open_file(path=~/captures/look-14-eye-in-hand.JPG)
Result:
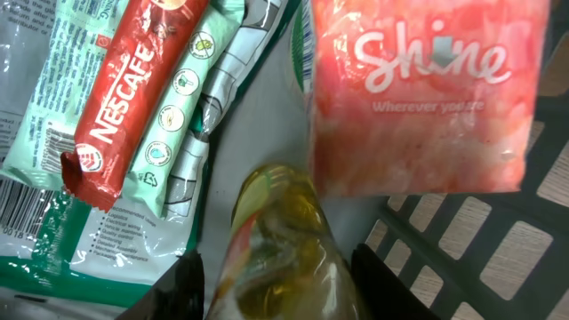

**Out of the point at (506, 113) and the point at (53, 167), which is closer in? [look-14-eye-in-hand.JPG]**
point at (506, 113)

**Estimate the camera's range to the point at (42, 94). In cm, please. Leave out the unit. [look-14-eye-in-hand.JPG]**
13.0

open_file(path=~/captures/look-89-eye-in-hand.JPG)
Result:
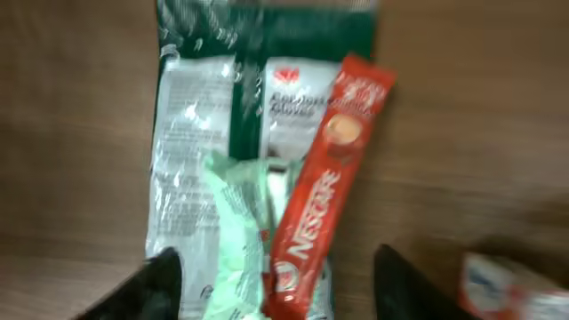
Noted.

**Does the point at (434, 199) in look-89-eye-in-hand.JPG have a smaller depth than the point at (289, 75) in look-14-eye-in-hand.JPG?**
No.

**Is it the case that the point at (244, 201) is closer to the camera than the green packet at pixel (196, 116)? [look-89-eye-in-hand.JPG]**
Yes.

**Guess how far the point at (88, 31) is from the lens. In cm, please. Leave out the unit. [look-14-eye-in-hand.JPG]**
12.5

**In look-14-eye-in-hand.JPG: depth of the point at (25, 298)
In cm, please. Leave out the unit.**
18.4

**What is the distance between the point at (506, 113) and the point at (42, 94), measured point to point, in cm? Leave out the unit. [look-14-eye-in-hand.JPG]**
17.5

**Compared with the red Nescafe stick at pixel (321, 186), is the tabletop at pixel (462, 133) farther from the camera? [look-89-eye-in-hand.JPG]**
Yes.

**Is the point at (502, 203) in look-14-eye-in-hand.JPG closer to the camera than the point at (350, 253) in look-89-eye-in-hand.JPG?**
Yes.

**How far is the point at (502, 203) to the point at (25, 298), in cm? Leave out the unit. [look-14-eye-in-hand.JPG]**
27.1

